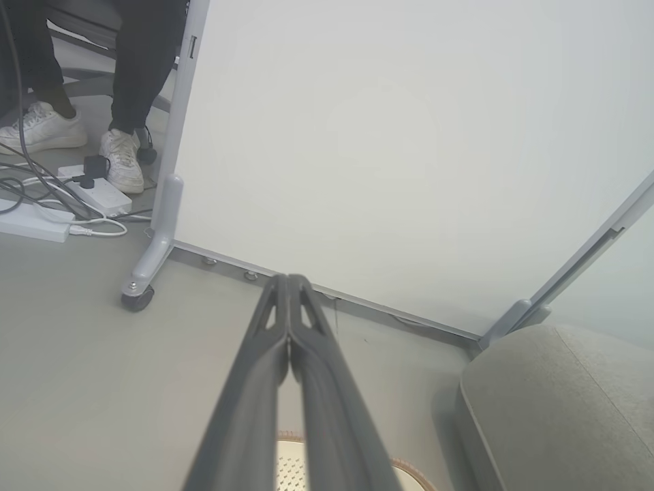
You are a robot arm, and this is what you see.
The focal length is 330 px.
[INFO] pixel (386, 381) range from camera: 32.8 inches
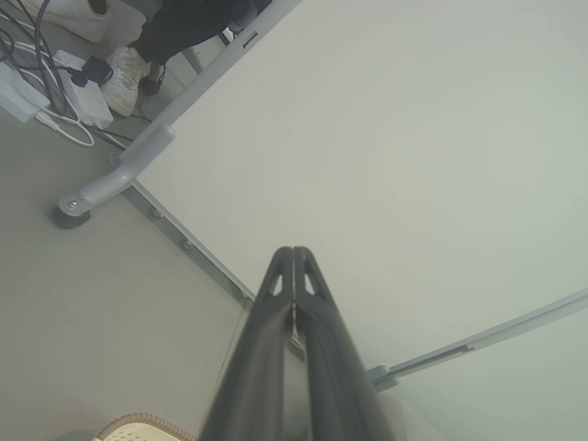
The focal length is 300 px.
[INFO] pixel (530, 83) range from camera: 22.4 inches
